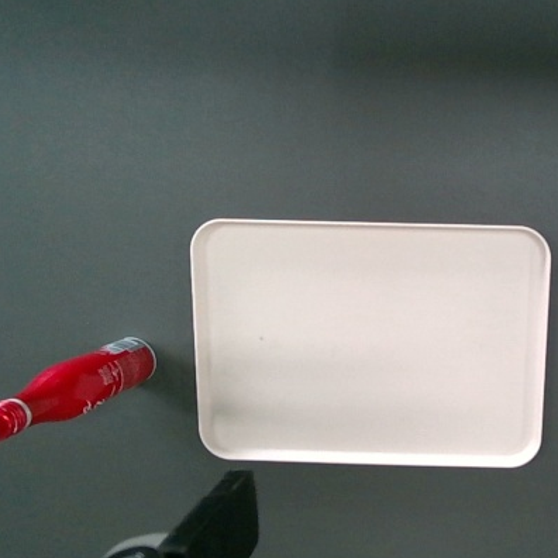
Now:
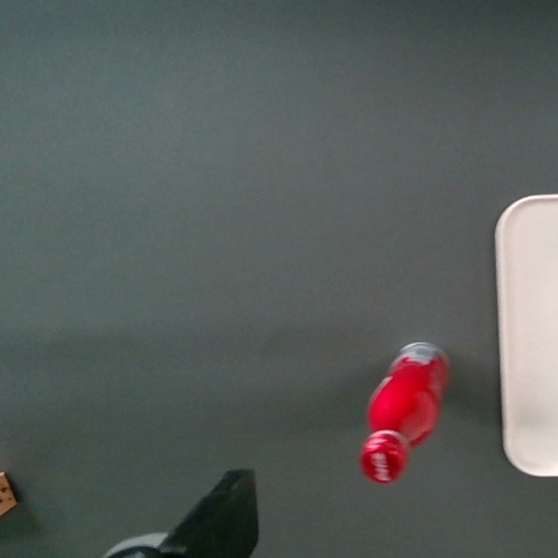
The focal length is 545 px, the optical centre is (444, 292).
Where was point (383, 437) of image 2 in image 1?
[6, 403]
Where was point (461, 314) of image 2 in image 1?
[165, 315]
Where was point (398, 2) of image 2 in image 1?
[114, 50]
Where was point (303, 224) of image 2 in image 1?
[30, 229]
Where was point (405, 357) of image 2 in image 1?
[104, 347]
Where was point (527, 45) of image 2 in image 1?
[220, 95]
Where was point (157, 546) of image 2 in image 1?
on the gripper
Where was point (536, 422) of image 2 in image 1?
[227, 412]
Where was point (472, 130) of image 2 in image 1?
[175, 161]
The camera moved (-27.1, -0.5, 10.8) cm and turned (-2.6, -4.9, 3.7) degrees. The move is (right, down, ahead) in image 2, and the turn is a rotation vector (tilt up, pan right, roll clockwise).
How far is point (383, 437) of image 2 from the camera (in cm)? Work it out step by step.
Match in image 1: (6, 403)
Lens distortion: too large to triangulate
Depth by eye: about 36.1 cm
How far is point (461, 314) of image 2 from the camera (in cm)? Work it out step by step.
Match in image 1: (165, 315)
Lens distortion: small
With the camera's turn undone = (165, 315) rotated by (2.6, 4.9, -3.7) degrees = (223, 306)
Disparity in x = 223 - 461 = -238 px
Pixels from centre = 223 - 444 = -221 px
Depth = (focal length * move right - pixels from centre * move ahead) / disparity = (545 * (-27.1) - (-221) * 10.8) / (-238) = (-14769.5 - (-2386.8)) / (-238) = -12382.7 / (-238) = 52.0 cm
